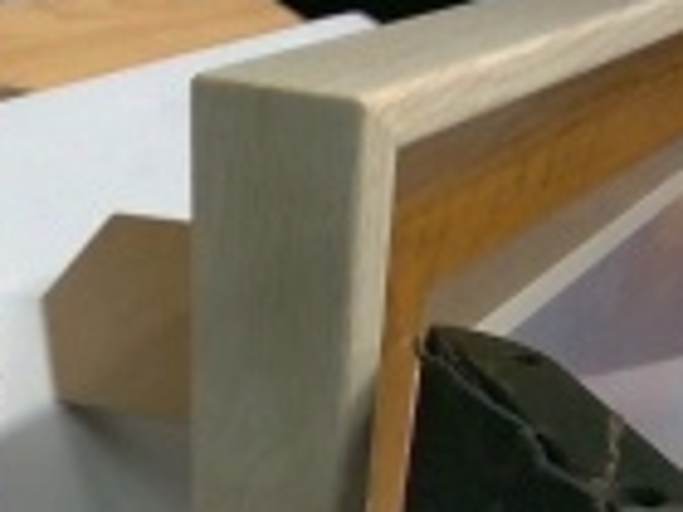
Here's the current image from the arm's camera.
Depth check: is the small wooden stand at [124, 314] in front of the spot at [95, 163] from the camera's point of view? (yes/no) yes
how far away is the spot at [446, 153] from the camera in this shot 11.1 cm
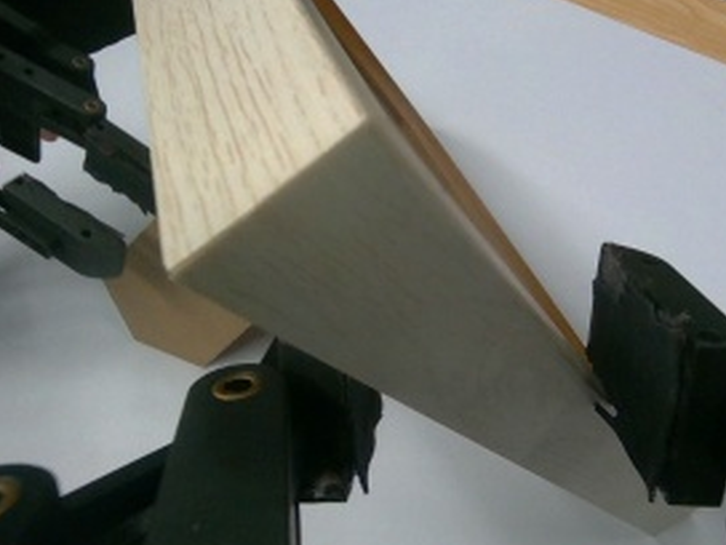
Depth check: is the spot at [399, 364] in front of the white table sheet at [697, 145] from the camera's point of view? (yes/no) yes
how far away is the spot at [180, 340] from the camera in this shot 27.4 cm
